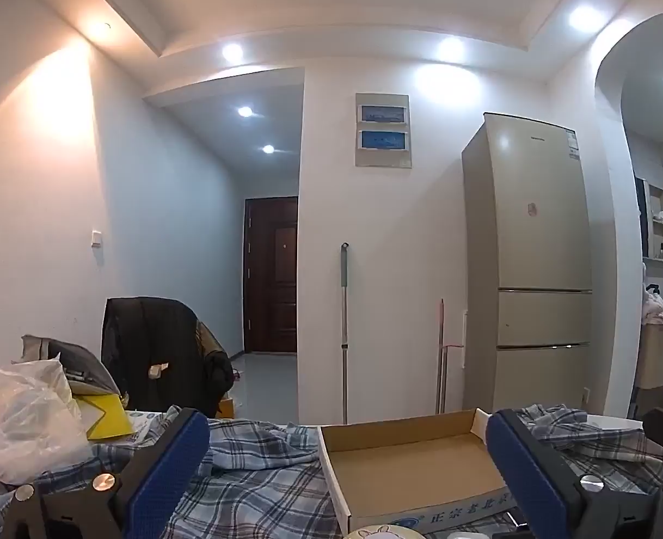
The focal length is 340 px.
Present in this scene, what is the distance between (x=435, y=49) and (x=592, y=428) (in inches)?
86.48

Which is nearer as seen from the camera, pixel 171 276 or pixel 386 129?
pixel 386 129

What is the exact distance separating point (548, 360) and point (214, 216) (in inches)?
136.95

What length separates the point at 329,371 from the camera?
5.815ft

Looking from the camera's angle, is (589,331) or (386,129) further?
(386,129)

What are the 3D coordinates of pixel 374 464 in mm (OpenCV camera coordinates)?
(52, 236, 356)

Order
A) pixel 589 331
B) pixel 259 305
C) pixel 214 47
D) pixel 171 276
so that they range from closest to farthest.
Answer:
pixel 589 331 → pixel 214 47 → pixel 171 276 → pixel 259 305

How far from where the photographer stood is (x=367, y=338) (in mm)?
1768

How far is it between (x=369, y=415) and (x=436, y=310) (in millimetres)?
692

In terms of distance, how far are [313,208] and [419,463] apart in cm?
162.6

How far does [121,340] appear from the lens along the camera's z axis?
4.140 ft

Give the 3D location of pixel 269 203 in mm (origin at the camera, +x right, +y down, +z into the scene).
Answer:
(-871, -937, 4583)

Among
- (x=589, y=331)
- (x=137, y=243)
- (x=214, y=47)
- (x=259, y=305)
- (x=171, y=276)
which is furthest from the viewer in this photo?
(x=259, y=305)

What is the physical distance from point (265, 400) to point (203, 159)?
2.501 m

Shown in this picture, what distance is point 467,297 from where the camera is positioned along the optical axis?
1704 millimetres

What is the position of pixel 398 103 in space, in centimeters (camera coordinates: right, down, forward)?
(39.0, -103.3, 184.7)

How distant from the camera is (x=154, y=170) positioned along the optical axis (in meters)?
2.353

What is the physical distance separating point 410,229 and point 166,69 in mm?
2012

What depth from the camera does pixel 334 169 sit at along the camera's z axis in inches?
73.30

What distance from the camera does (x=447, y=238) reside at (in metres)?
1.773

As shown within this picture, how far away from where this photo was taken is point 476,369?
4.964 feet

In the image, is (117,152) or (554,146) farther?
(117,152)

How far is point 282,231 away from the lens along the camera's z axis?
4527 mm
